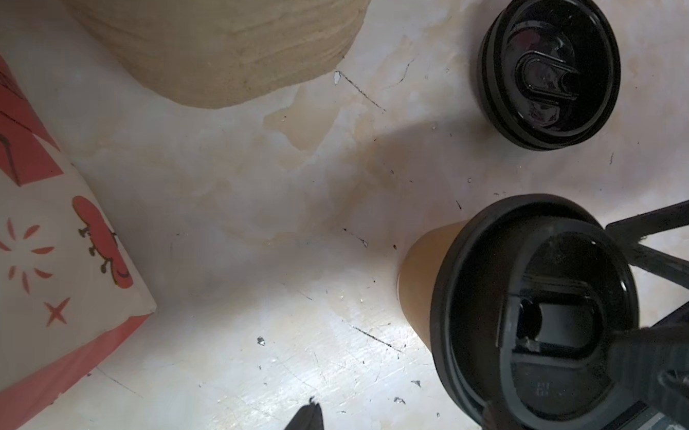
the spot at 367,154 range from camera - 8.2 inches
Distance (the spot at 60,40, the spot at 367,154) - 6.0 inches
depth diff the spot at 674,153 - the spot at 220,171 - 2.3 inches
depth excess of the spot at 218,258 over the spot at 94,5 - 3.9 inches
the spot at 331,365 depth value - 7.9 inches
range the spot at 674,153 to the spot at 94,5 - 14.6 inches
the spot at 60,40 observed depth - 7.3 inches
